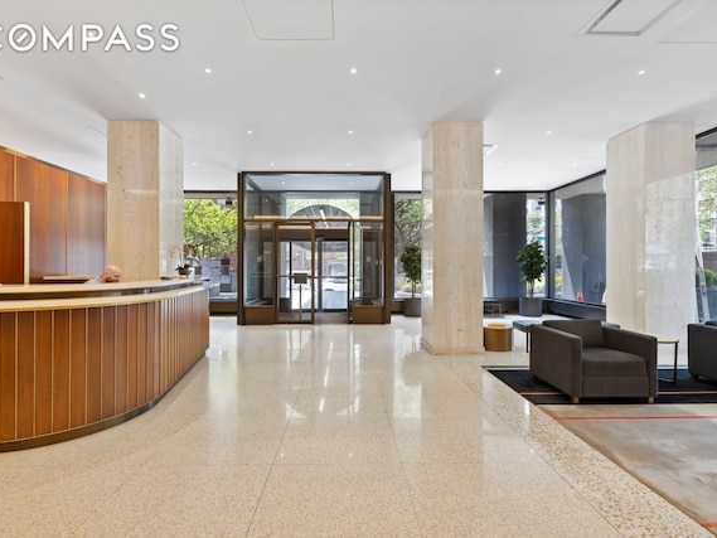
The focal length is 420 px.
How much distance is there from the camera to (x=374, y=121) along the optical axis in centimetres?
691

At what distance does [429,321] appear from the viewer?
24.1 feet

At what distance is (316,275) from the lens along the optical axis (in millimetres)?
10940

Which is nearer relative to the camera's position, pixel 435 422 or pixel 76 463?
pixel 76 463

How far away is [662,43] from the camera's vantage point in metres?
4.59

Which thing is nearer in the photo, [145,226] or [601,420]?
[601,420]

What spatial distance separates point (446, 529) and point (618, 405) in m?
3.17

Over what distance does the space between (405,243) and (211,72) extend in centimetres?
885

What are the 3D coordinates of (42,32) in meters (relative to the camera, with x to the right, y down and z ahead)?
(-3.26, -2.45, 4.30)

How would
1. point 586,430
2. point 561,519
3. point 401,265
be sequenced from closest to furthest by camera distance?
point 561,519 → point 586,430 → point 401,265

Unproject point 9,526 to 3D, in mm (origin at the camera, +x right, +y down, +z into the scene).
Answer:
(-1974, 1454, 2357)

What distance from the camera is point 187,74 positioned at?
526 cm

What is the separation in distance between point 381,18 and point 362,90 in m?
1.61

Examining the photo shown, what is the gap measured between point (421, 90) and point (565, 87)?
1941 mm

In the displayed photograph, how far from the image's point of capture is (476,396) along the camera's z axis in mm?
4737

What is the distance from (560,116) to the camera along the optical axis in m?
6.74

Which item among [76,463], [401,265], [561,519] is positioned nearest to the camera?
[561,519]

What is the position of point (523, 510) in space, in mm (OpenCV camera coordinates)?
(986, 1445, 2503)

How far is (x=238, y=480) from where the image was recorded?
112 inches

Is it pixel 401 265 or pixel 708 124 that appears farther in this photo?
pixel 401 265

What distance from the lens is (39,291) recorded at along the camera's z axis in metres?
3.44

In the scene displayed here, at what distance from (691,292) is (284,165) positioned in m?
8.37

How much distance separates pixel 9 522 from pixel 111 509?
1.74 ft
